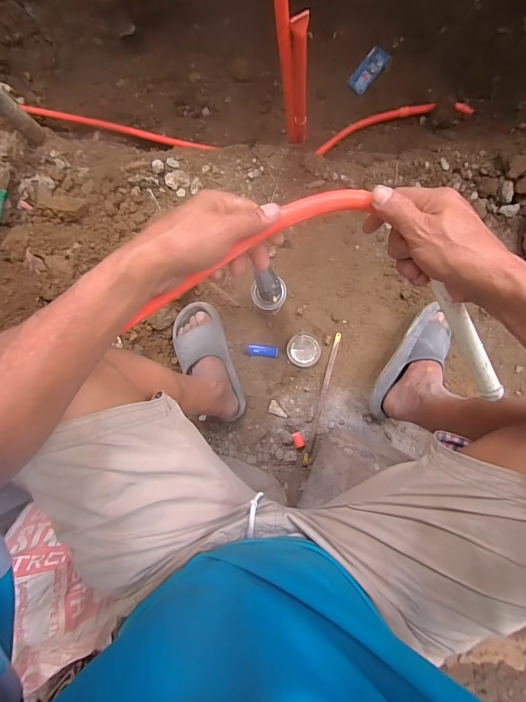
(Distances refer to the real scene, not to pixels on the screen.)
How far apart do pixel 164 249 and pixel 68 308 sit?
0.085 metres

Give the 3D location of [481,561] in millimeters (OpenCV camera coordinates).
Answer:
(207, 200, 337)

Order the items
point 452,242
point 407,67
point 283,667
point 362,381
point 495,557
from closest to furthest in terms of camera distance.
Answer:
point 283,667, point 452,242, point 495,557, point 362,381, point 407,67

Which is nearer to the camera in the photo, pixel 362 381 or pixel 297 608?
pixel 297 608

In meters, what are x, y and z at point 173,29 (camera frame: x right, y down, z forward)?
(-0.257, -0.920, 1.020)

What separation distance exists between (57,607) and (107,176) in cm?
88.6

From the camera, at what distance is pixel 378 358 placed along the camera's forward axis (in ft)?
2.640

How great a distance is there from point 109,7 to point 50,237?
760 mm

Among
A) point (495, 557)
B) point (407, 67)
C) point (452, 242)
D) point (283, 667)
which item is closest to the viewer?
point (283, 667)

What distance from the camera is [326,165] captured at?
0.838m

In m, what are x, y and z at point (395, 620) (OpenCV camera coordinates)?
(0.141, 0.288, 0.380)

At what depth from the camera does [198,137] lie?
1101 mm

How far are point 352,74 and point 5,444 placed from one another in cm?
123.9

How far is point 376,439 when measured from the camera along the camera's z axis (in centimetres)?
76.1

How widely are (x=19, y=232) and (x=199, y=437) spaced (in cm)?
61.5

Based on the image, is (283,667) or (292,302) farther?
(292,302)

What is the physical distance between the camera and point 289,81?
66.7cm

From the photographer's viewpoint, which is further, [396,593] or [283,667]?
[396,593]

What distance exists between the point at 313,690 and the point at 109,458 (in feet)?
0.888

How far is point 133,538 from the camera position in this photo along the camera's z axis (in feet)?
1.322

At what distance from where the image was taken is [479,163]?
33.20 inches

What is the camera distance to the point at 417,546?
0.386 m

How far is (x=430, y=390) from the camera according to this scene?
26.24 inches
